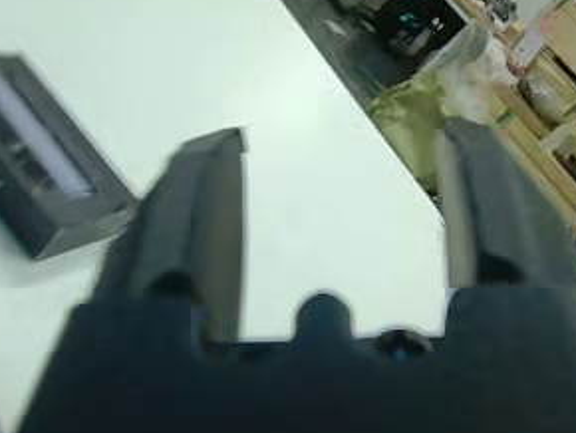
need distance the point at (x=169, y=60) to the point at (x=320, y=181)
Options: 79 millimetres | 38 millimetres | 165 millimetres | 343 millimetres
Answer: 165 millimetres
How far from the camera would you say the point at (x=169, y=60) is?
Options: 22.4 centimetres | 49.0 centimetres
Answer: 49.0 centimetres
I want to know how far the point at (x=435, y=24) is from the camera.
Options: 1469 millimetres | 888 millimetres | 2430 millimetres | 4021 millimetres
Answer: 4021 millimetres
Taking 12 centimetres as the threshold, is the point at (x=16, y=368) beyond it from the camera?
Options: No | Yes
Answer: Yes
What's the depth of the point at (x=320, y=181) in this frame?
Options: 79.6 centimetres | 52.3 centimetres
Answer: 52.3 centimetres
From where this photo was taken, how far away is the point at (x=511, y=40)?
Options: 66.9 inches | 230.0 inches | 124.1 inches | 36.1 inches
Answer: 124.1 inches
